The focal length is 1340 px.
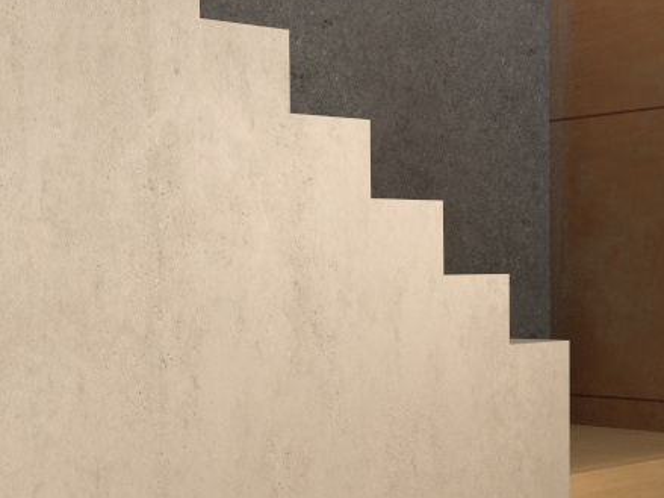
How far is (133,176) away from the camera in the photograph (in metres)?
2.67

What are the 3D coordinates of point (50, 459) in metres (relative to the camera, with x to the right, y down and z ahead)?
(-0.54, 0.40, 2.51)

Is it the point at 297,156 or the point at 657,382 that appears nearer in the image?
the point at 297,156

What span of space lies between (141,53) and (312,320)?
72 centimetres

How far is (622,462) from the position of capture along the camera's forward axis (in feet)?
12.8

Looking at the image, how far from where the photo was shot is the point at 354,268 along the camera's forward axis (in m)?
3.10

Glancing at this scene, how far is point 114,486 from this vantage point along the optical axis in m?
2.61

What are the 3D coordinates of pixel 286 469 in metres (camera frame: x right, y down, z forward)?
(-0.10, 0.49, 2.94)

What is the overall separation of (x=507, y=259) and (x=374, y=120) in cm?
79

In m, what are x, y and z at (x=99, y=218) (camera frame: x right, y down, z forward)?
(-0.46, -0.06, 2.61)

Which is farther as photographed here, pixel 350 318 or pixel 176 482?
pixel 350 318

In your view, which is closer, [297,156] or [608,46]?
[297,156]

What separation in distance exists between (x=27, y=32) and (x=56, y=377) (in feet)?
2.15

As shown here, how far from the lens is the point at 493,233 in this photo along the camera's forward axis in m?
4.72

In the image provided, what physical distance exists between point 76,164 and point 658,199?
102 inches

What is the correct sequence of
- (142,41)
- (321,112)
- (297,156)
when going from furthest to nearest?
1. (321,112)
2. (297,156)
3. (142,41)

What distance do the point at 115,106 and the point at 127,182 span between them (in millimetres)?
150

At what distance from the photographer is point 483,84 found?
15.4 ft

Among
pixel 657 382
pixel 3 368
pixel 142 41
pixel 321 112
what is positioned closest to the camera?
pixel 3 368

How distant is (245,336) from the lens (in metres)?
2.86

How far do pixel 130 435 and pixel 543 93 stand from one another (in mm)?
2711

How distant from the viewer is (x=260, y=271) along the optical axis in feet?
9.51

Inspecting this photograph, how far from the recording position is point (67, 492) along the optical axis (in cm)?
253
